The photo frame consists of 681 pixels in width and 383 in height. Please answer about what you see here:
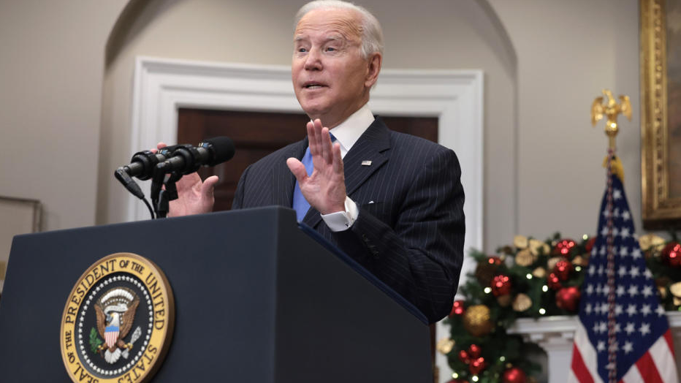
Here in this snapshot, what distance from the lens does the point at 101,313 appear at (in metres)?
2.48

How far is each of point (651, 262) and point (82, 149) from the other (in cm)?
292

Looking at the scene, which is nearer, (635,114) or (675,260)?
(675,260)

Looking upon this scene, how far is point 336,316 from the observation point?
8.11 ft

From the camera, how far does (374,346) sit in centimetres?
261

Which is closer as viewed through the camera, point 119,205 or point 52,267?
point 52,267

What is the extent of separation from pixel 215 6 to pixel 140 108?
0.83 meters

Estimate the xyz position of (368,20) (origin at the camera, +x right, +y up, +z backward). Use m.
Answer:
(0.07, 0.41, -4.26)

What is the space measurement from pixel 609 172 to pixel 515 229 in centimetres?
108

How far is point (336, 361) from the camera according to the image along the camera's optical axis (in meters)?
2.44

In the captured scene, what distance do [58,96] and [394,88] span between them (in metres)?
1.88

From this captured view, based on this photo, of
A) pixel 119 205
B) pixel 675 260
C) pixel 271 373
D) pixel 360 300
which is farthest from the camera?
pixel 119 205

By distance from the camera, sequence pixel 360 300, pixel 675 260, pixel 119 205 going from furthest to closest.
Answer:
pixel 119 205
pixel 675 260
pixel 360 300

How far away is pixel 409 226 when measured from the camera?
3438 mm

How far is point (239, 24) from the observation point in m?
9.89

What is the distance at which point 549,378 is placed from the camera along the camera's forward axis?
27.8 ft

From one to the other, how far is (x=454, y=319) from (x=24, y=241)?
6096 mm

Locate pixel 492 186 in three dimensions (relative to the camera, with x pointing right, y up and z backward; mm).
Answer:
(828, 26, -9689)

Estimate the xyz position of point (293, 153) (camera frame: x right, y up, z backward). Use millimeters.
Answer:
(-112, 91, -4222)

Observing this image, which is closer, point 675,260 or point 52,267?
point 52,267

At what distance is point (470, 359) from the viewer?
8579 millimetres

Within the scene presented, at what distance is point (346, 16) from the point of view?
4.14m

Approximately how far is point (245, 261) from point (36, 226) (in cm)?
648
